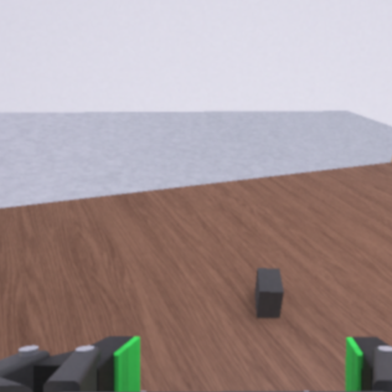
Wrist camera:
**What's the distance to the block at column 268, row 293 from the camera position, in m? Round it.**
0.36 m

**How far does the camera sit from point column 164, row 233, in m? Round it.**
0.53 m

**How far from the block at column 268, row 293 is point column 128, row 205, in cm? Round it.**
31 cm

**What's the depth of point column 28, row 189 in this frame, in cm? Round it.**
274 cm

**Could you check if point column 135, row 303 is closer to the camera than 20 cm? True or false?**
false

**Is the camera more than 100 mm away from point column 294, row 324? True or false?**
true

